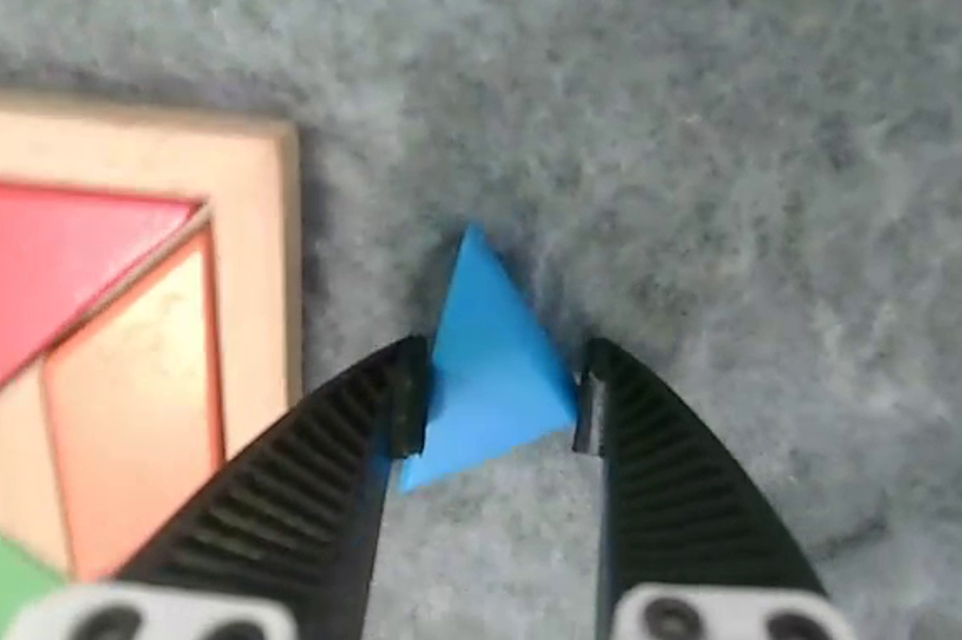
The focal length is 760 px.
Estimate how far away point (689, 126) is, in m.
0.103
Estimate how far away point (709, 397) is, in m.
0.122
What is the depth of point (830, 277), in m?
0.112
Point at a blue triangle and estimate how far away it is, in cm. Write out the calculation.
Pixel: (490, 354)
Endpoints: (431, 356), (575, 392)
Span in pixels = sqrt((575 - 431)^2 + (392 - 356)^2) = 148 px
Physical span ≈ 2.2 cm
Depth = focal length * physical span / span in pixels = 760 * 2.2 / 148 = 11.3 cm
